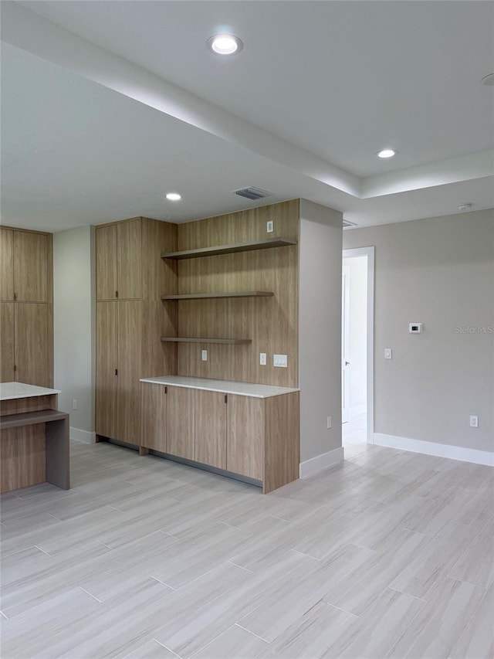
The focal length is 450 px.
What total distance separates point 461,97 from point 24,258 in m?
5.12

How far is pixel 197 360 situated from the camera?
5098 mm

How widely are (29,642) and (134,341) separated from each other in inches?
127

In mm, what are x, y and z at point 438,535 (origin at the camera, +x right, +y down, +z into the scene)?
(1304, 1402, 3098)

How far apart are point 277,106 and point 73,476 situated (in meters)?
3.62

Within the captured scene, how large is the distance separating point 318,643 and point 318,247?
3.28 m

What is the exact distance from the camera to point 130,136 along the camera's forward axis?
2.82 metres

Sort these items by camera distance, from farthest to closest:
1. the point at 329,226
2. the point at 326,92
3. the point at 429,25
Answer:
the point at 329,226, the point at 326,92, the point at 429,25

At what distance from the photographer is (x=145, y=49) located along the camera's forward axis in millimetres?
2230

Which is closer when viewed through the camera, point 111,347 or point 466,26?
point 466,26

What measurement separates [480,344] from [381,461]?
1.59m

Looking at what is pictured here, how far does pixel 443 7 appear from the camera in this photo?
1.94 meters

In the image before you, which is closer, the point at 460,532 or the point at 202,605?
the point at 202,605

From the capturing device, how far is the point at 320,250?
446cm

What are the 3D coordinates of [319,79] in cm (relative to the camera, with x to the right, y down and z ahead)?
(40, -138, 251)

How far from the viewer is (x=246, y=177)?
3609 mm

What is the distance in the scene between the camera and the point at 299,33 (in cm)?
210

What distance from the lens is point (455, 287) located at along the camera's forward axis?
4852mm

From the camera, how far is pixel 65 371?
588cm

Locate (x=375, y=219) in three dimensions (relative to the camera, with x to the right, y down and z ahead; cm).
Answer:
(146, -124, 514)

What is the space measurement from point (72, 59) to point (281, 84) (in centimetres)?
110

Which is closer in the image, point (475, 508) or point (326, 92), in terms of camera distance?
point (326, 92)

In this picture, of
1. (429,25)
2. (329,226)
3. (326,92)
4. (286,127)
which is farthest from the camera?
(329,226)
